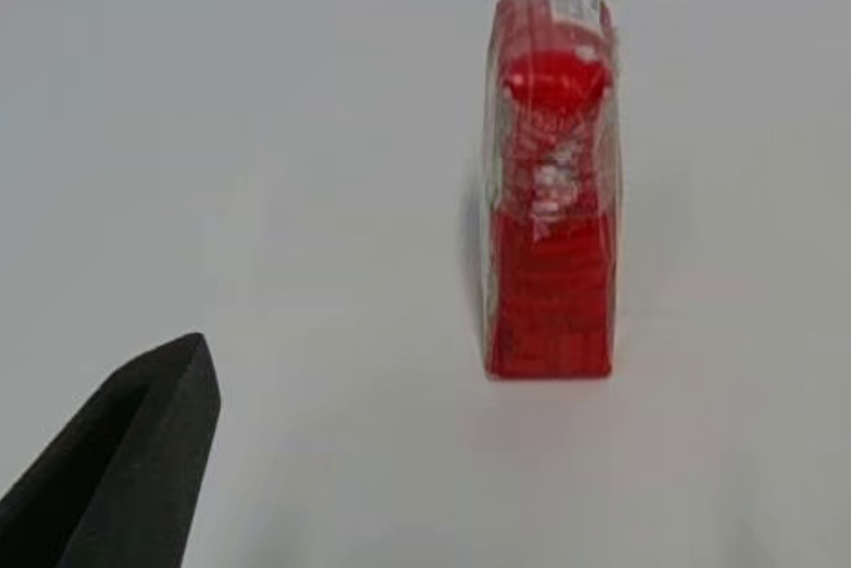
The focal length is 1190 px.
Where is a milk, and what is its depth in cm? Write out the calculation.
Pixel: (550, 190)
Edges: (483, 183), (619, 185)
Size in pixels = √((619 - 483)² + (185 - 183)²) = 136 px
Actual size ≈ 3.2 cm
Distance from the camera = focal length · actual size / size in pixels = 1190 · 3.2 / 136 = 28.0 cm
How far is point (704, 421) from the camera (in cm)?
30.5
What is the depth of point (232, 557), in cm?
26.6
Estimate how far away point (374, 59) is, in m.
0.465
